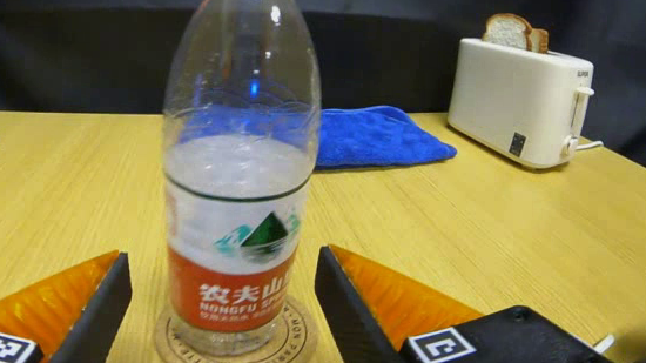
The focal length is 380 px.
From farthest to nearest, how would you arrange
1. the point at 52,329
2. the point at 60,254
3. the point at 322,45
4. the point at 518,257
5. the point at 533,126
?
the point at 322,45 > the point at 533,126 > the point at 518,257 > the point at 60,254 > the point at 52,329

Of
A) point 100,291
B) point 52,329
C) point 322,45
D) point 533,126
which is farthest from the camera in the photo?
point 322,45

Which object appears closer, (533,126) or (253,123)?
(253,123)

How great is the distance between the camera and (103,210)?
272 mm

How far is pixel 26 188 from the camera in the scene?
270 millimetres

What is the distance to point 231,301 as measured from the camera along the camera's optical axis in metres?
0.145

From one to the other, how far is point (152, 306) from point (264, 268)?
0.339 feet

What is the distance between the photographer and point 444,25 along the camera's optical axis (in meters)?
0.551

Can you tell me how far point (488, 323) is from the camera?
91mm

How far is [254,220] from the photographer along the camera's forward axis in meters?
0.125

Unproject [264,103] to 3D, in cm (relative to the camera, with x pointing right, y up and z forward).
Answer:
(-1.8, 2.7, 11.2)

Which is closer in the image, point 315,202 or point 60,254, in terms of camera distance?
point 60,254

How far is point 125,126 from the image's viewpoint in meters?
0.453

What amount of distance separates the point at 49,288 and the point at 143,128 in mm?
407

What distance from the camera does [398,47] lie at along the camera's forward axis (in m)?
0.544

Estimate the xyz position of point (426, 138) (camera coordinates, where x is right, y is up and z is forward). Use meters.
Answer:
(0.131, 0.056, 0.457)

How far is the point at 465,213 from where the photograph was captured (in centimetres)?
33.5

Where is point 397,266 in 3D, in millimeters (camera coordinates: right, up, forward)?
(55, -69, 260)

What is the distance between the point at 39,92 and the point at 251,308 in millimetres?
550

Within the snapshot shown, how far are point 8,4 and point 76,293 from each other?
1.885 feet

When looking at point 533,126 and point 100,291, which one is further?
point 533,126

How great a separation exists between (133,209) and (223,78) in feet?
0.740

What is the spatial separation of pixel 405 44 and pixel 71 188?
51.1 cm
